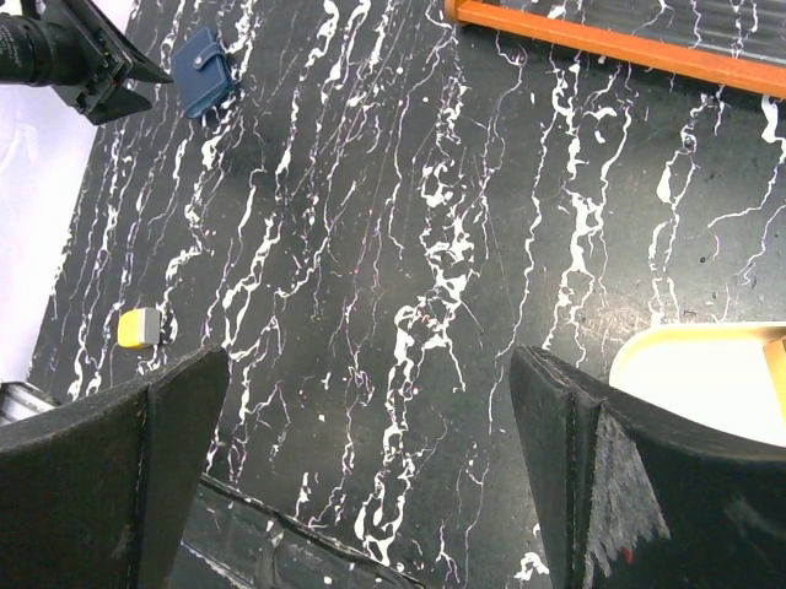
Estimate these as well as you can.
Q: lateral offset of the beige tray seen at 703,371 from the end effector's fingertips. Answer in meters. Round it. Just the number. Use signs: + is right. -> 0.21
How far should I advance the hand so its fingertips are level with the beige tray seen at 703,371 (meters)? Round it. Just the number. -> 0.08
